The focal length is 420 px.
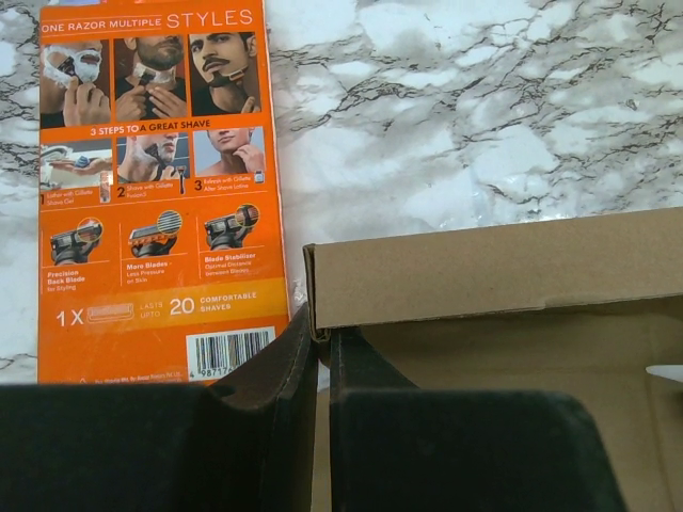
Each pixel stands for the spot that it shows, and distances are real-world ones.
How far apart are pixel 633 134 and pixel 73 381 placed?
0.940 feet

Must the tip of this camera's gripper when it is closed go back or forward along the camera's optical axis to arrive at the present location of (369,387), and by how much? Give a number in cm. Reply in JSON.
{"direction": "back", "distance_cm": 7.2}

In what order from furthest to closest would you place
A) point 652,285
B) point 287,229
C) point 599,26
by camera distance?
point 599,26 > point 287,229 > point 652,285

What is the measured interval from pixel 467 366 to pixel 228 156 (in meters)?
0.137

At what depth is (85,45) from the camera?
182mm

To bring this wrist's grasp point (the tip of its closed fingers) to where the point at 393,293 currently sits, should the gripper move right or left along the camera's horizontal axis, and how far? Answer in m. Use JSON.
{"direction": "right", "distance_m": 0.019}

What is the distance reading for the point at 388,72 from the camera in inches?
8.50

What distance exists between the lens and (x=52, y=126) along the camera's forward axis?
0.176 meters

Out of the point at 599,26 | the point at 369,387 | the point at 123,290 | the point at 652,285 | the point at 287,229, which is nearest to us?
the point at 369,387

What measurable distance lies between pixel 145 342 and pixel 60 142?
0.093 metres

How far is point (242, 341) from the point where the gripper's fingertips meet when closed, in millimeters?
40

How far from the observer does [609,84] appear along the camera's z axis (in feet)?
0.727

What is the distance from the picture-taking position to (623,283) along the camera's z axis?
10.2cm

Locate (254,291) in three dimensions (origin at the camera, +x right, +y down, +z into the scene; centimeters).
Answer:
(-3.6, 1.2, 17.0)

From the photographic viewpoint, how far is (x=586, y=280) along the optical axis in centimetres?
10.2

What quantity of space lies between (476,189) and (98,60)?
18.3cm

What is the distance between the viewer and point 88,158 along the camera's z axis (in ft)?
0.571

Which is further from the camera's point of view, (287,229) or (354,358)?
(287,229)

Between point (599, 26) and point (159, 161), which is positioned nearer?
point (159, 161)

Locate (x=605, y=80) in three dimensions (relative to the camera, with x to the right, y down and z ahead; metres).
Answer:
(0.140, -0.097, 0.222)

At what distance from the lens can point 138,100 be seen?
0.179 metres

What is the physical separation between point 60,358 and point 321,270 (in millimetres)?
122

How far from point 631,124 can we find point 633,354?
12.3 centimetres

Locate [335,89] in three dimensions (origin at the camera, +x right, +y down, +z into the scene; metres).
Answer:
(-0.004, -0.088, 0.213)

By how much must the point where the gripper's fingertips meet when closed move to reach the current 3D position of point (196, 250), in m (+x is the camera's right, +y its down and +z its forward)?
(-0.054, -0.023, 0.022)

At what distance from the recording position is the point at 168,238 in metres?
0.171

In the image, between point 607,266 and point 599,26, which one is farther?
point 599,26
